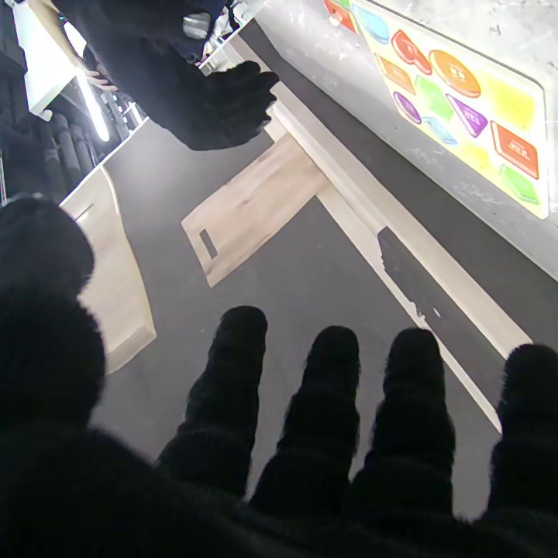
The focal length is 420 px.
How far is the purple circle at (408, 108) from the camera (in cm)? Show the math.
True size ≈ 4.4 cm
Endpoints: (393, 93), (421, 121)
Size in pixels = √((421 − 393)² + (121 − 93)²) = 40 px
Depth = focal length × true size / size in pixels = 420 × 4.4 / 40 = 46.2 cm
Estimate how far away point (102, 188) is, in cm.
110.2
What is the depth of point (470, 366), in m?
0.533
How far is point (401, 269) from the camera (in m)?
0.630
